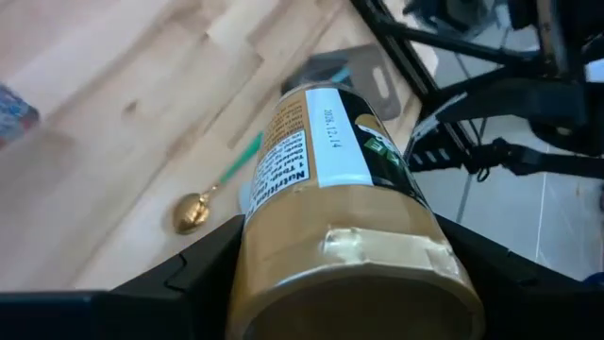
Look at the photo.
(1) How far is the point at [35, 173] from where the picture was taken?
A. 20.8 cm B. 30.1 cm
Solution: B
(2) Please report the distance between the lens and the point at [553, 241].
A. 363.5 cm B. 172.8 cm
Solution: A
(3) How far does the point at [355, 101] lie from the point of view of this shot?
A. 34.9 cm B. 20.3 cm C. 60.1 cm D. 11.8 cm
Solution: D
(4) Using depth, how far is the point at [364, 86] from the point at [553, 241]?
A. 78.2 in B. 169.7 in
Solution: B
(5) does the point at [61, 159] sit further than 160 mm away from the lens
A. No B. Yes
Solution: B
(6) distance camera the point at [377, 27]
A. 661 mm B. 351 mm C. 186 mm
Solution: A
